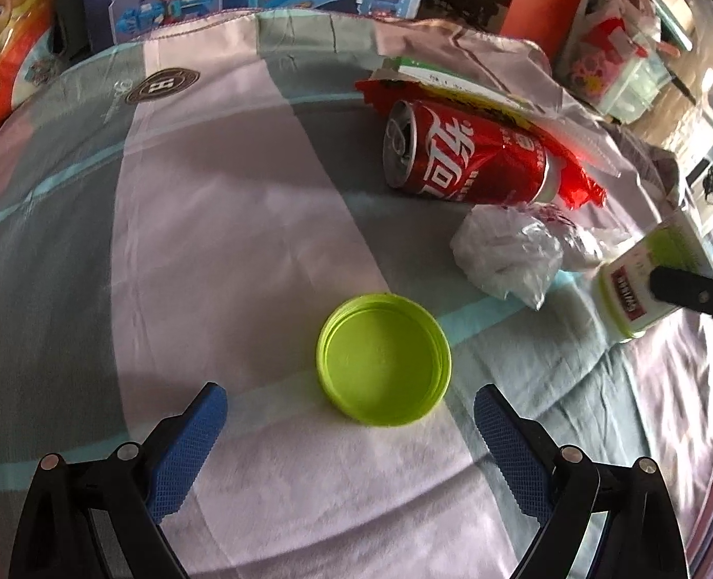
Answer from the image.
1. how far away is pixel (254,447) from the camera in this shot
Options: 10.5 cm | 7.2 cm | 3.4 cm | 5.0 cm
10.5 cm
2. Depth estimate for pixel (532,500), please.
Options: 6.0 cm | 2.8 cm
6.0 cm
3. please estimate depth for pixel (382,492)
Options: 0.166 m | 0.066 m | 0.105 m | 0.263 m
0.105 m
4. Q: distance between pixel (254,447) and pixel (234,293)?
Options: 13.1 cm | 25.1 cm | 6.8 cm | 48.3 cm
6.8 cm
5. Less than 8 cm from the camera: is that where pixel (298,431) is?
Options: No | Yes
No
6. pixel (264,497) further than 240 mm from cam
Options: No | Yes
No
